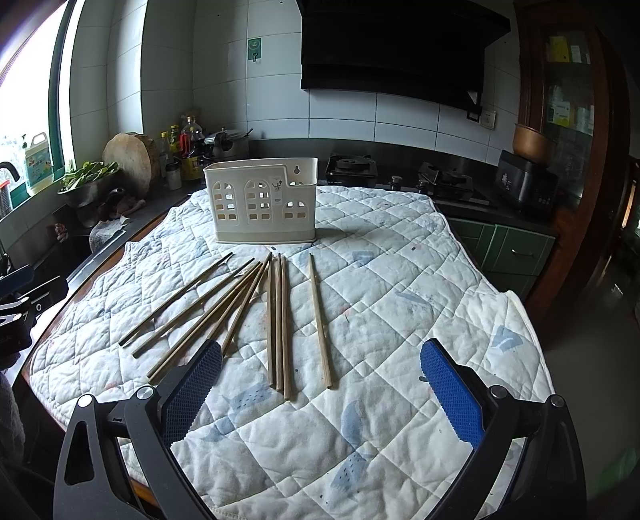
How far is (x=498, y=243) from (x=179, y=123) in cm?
153.5

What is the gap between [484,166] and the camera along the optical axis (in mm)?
1037

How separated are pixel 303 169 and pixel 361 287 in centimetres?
23.4

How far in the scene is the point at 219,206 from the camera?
0.398 meters

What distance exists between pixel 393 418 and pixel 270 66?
138.0cm

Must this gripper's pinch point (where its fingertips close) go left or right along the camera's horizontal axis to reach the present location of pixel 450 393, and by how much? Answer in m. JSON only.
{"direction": "right", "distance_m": 0.048}

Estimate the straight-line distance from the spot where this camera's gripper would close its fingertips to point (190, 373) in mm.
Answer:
71

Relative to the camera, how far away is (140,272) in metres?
0.365

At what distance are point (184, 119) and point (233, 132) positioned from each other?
305mm

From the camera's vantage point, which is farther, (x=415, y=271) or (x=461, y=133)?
(x=461, y=133)

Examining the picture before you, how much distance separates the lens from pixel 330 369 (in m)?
0.237

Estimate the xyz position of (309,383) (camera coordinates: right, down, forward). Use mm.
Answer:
(-10, 108, 223)

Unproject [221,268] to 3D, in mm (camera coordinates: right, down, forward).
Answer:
(-155, -6, 372)

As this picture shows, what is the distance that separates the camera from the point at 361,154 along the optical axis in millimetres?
1111

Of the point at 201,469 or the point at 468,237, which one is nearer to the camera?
the point at 201,469

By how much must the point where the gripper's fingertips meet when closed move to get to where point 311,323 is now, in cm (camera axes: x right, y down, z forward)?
(-1.1, 2.4, 15.9)

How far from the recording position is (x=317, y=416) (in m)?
0.193

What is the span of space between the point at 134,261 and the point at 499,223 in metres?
1.103

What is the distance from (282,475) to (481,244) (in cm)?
93.5

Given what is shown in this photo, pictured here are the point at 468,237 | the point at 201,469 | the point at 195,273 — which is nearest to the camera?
the point at 201,469

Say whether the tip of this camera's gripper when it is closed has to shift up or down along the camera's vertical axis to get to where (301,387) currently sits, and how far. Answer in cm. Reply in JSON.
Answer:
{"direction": "down", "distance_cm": 7.4}

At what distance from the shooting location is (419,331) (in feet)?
0.903

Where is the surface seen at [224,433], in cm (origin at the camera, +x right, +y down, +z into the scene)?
(-8.3, 14.2, 17.2)

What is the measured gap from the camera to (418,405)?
0.198 m

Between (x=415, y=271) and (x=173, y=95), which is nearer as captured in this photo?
(x=415, y=271)

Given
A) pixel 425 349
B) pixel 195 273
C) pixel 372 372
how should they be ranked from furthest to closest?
pixel 195 273 → pixel 372 372 → pixel 425 349

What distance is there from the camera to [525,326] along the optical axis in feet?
0.753
